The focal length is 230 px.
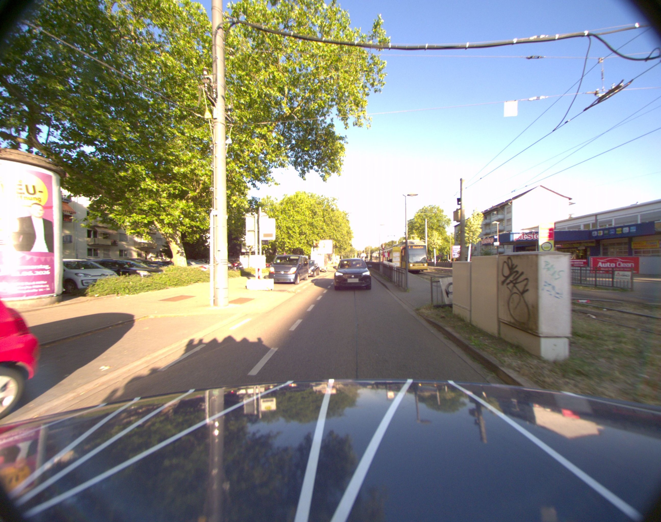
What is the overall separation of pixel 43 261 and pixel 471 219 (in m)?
30.0

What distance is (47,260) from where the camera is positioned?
6462 millimetres

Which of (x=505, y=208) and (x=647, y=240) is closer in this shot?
(x=647, y=240)

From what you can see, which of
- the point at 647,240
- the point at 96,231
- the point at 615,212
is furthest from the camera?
the point at 96,231

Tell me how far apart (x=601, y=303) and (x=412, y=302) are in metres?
6.17

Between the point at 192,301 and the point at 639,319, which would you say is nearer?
the point at 639,319

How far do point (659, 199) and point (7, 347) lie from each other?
51.7m

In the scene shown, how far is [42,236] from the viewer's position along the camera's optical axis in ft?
20.8

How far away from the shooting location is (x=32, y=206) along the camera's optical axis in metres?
6.14

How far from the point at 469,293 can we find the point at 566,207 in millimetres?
70272

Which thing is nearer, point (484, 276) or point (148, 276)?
point (484, 276)

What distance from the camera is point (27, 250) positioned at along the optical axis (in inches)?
240

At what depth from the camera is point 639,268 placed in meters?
27.9

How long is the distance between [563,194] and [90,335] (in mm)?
76055

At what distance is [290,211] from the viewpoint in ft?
140

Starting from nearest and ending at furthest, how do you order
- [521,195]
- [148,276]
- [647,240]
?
[148,276] → [647,240] → [521,195]

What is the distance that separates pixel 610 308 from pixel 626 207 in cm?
4200

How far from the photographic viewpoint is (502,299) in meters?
3.63

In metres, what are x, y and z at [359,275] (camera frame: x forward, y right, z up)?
(11.43, 1.38, -0.60)

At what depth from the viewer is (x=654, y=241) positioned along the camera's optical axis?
29.4 meters

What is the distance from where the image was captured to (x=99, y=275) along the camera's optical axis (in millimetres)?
9834

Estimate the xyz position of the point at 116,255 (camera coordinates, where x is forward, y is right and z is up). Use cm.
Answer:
(3874, -3594, 145)

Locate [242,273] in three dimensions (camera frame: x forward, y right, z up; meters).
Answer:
(19.99, -7.66, -0.84)
